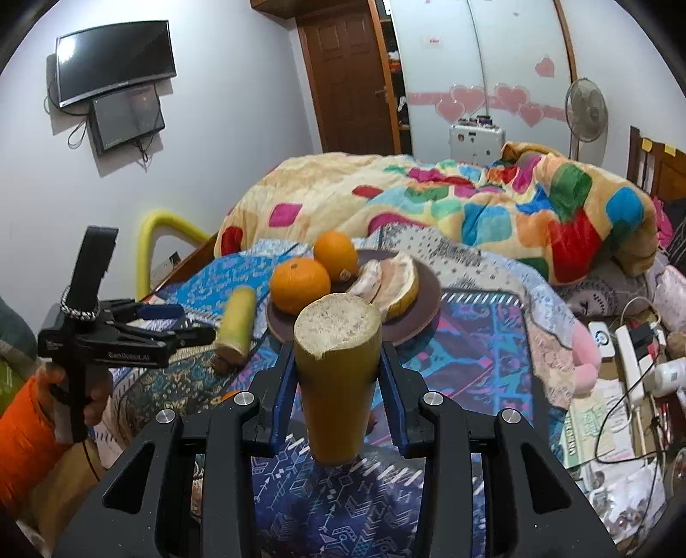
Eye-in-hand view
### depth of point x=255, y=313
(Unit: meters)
roughly 0.323 m

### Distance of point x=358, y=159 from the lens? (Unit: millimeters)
roughly 969 mm

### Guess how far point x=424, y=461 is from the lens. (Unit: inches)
roughly 5.8 in

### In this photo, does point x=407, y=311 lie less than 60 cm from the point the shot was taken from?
yes

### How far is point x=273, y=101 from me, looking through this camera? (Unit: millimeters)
roughly 1898 mm

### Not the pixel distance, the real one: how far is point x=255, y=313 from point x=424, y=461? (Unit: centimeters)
roughly 25.4 cm

